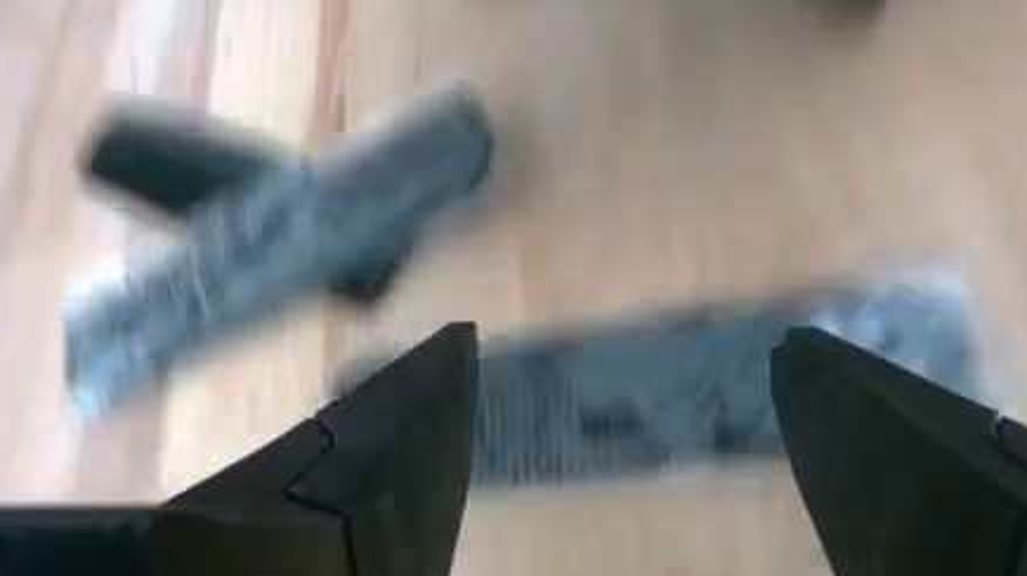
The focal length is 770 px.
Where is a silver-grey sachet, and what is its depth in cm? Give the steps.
Location: (664, 383)
Opposite edges: (709, 307), (733, 458)
Size in the image = √((733 − 709)² + (458 − 307)²) = 153 px
Actual size ≈ 3.0 cm
Depth = focal length × actual size / size in the image = 770 × 3.0 / 153 = 15.1 cm
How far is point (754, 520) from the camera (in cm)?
13.6
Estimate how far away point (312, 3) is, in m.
0.248
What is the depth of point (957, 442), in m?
0.069
